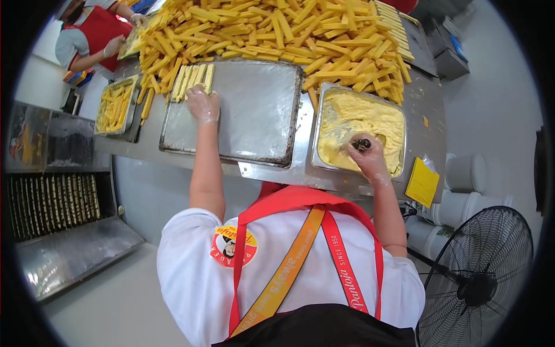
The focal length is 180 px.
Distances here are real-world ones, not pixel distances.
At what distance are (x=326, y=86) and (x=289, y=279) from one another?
50.0 centimetres

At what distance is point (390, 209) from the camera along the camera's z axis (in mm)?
338

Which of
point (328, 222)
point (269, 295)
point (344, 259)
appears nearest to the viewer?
point (269, 295)

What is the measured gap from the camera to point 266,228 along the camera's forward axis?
0.790 ft

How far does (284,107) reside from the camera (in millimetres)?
523

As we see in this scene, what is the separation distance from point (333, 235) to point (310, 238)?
38 millimetres

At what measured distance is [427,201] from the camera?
1.726ft

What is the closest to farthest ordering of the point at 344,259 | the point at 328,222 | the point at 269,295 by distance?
1. the point at 269,295
2. the point at 344,259
3. the point at 328,222

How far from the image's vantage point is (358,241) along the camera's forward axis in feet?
0.794

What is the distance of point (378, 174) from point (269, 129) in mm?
333

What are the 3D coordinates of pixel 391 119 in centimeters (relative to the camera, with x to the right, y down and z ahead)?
(38.1, -17.2, 48.3)

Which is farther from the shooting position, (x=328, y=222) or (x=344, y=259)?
(x=328, y=222)

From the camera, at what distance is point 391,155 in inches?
18.79

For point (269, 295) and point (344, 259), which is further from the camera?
point (344, 259)

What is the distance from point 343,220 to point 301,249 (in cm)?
10.1

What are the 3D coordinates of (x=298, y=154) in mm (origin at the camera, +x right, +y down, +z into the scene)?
(68, -51, 555)

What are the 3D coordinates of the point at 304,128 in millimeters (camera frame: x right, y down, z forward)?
(86, -136, 554)

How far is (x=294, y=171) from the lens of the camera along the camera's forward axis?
55.9 centimetres

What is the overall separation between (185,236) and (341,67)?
587 mm

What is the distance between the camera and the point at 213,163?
0.412 metres

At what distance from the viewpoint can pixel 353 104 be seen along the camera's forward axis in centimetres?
49.9

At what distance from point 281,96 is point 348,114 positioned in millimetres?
223
